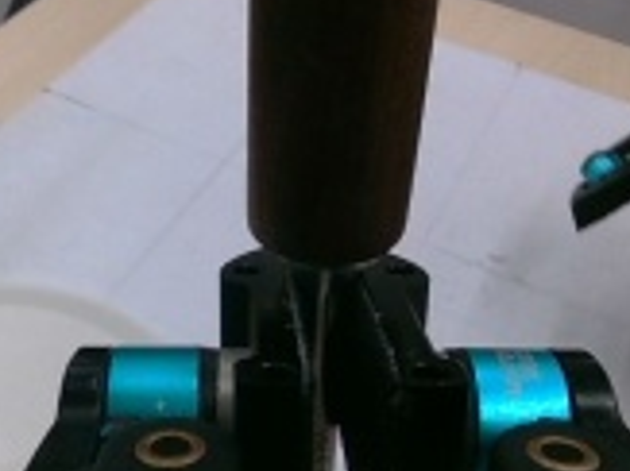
Query: How far back from the lens is the handle located at (357, 28)?
A. 15.5 centimeters B. 8.0 centimeters
Result: B
Query: Is the point at (171, 160) in excess of 110 centimeters from the lens?
A. No B. Yes
Result: A
Query: dist the point at (187, 17) to the handle located at (357, 28)?
A. 53.9 centimeters B. 29.9 centimeters C. 97.3 centimeters
Result: A
Query: How far into the scene is the point at (187, 17), counting from the camera?
A. 59.4 centimeters B. 29.6 centimeters C. 239.1 centimeters D. 119.2 centimeters
Result: A
Query: In this picture, how far from the camera is the point at (357, 140)?
A. 17.7 centimeters B. 36.4 centimeters C. 4.2 centimeters D. 8.6 centimeters
Result: D
Query: What is the distance between the camera and the point at (616, 9)?
A. 337.7 centimeters B. 122.8 centimeters C. 203.6 centimeters D. 74.0 centimeters
Result: C
Query: the depth at the point at (570, 380)?
A. 24.3 centimeters B. 13.6 centimeters C. 7.6 centimeters
Result: C
Query: Where along the depth axis is the point at (423, 252), counting from the camera?
A. 21.8 centimeters B. 46.2 centimeters
Result: B
